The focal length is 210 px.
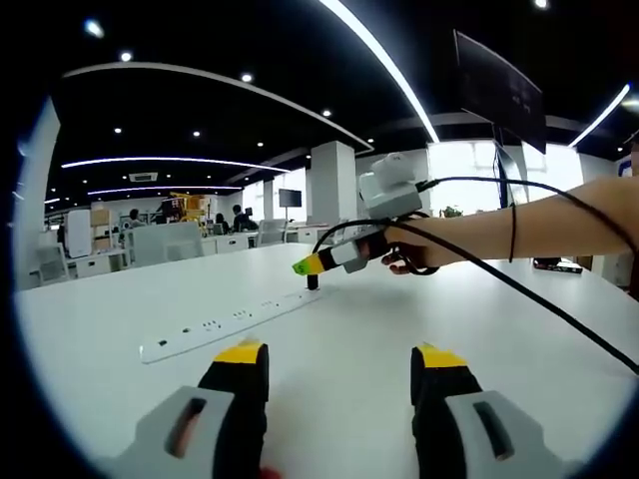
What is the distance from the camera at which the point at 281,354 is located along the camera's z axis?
163 mm

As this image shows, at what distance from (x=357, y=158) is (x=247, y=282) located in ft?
19.108

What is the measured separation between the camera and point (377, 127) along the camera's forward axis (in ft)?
12.502

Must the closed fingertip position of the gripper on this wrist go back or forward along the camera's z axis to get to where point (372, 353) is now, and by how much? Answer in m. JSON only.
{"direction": "forward", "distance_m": 0.038}

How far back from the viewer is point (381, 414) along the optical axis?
9.5 centimetres

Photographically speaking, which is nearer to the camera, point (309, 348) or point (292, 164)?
point (309, 348)

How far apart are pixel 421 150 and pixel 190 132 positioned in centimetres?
517.9

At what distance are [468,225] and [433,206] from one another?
15.386 feet

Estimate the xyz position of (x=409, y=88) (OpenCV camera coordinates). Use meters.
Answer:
(0.948, -2.022, 2.026)

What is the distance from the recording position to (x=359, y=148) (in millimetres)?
4928

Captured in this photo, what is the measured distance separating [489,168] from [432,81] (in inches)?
94.91

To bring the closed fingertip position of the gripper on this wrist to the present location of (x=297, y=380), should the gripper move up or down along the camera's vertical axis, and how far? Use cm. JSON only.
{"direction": "down", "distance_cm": 4.8}

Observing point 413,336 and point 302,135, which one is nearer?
point 413,336

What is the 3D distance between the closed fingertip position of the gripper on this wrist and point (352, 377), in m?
0.049

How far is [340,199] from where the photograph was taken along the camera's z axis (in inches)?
168.33

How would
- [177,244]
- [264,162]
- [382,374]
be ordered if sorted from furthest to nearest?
[264,162], [177,244], [382,374]

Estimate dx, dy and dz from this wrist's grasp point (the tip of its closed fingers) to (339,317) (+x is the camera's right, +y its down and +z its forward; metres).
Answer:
(0.007, 0.034, 0.114)

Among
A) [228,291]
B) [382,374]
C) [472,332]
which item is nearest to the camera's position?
[382,374]

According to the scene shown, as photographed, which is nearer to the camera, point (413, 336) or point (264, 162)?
point (413, 336)

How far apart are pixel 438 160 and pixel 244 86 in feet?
13.759

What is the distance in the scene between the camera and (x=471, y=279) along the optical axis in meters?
0.333

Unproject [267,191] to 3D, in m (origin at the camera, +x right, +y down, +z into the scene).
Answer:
(-1.966, -1.574, 5.688)

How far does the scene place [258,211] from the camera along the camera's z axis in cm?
573.4

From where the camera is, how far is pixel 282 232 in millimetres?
2707

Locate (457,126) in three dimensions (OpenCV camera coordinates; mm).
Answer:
(2478, -2437, 3259)

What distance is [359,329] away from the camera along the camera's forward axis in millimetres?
207

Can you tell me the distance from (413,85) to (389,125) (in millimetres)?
1433
